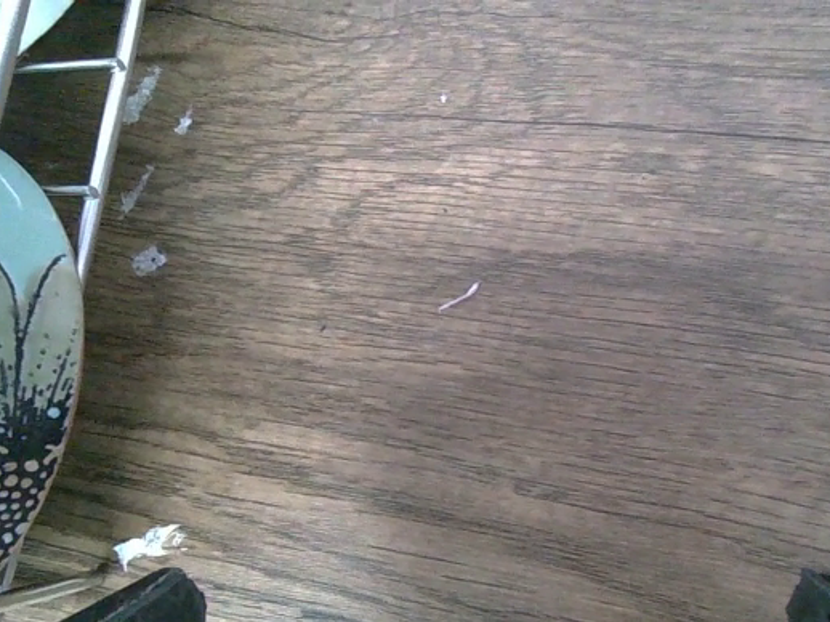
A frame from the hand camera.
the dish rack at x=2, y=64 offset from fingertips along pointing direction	4.1 centimeters
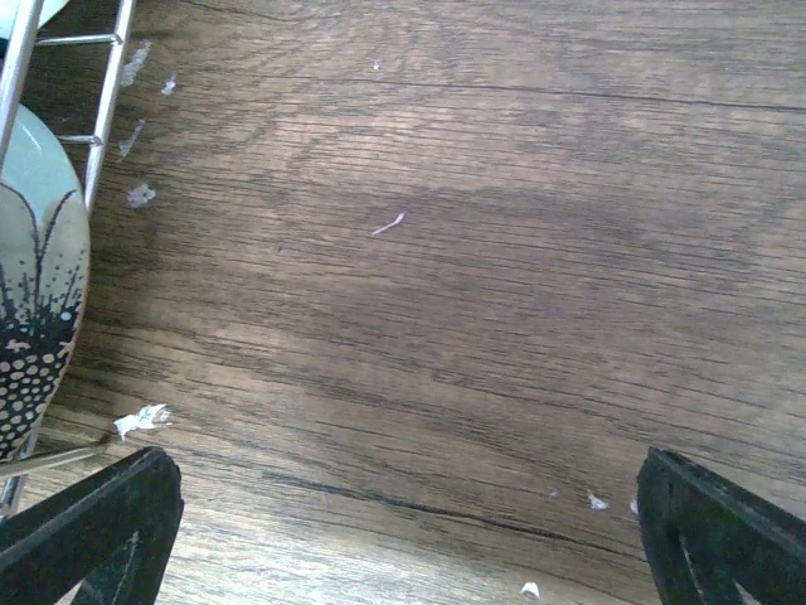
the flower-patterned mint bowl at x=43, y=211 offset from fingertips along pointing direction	3.3 centimeters
